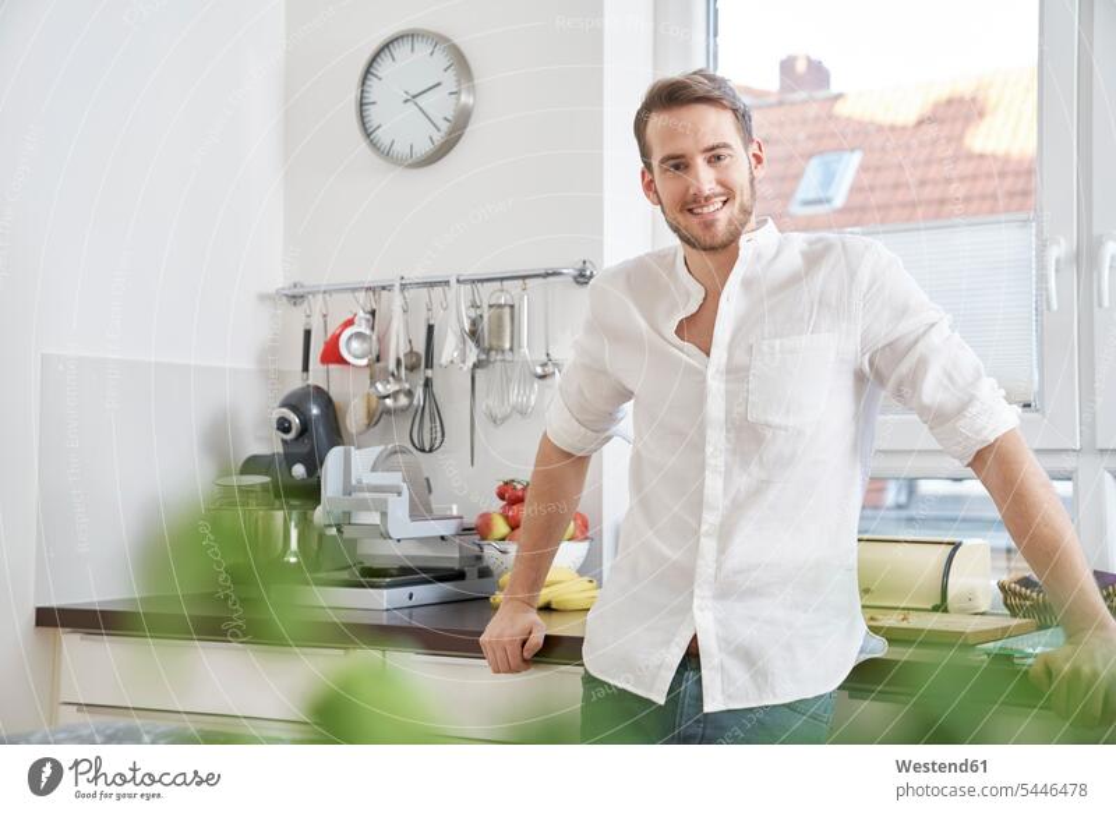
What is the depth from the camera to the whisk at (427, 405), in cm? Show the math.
Opposite edges: (429, 297), (428, 454)
True span parallel to the image plane ≈ 22.4 cm
Span in pixels = sqrt((429 - 428)^2 + (454 - 297)^2) = 157 px
Focal length ≈ 1310 px
Depth = focal length * true span / span in pixels = 1310 * 22.4 / 157 = 186.9 cm
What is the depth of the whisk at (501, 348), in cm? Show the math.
Opposite edges: (501, 290), (496, 424)
True span parallel to the image plane ≈ 18.7 cm
Span in pixels = sqrt((501 - 496)^2 + (424 - 290)^2) = 134 px
Depth = focal length * true span / span in pixels = 1310 * 18.7 / 134 = 182.8 cm
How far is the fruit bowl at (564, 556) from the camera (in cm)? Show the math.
Opposite edges: (483, 559), (587, 556)
True span parallel to the image plane ≈ 13.3 cm
Span in pixels = sqrt((587 - 483)^2 + (559 - 556)^2) = 104 px
Depth = focal length * true span / span in pixels = 1310 * 13.3 / 104 = 167.5 cm
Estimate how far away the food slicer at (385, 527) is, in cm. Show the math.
Opposite edges: (303, 587), (494, 587)
True span parallel to the image plane ≈ 24.3 cm
Span in pixels = 494 - 303 = 191 px
Depth = focal length * true span / span in pixels = 1310 * 24.3 / 191 = 166.7 cm
